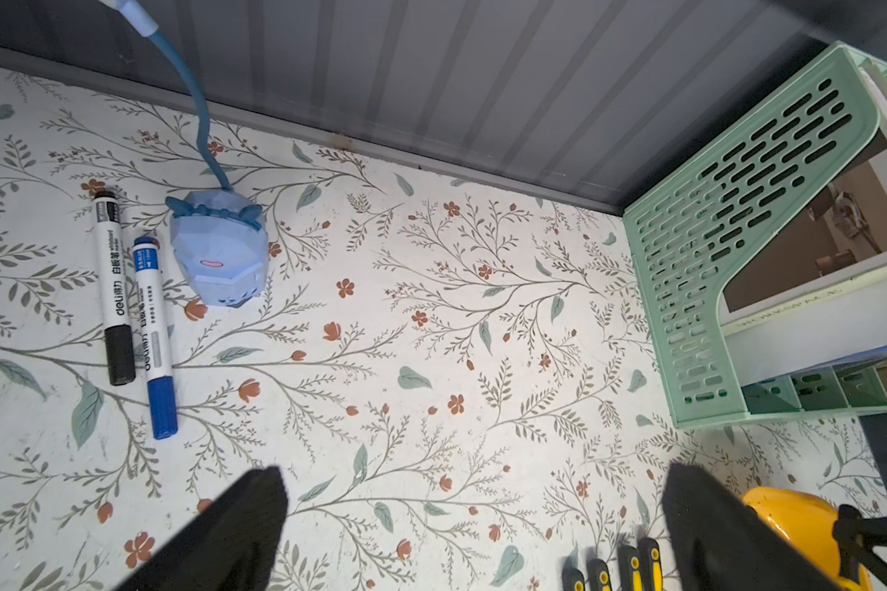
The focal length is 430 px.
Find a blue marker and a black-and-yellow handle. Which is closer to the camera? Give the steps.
Blue marker: pixel (154, 330), depth: about 30.5 cm
Black-and-yellow handle: pixel (648, 549), depth: about 38.1 cm
Comparison: 30.5 < 38.1
Closer to the camera: blue marker
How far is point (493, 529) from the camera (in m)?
0.351
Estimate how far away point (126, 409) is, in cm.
29.2
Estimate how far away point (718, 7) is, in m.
0.350
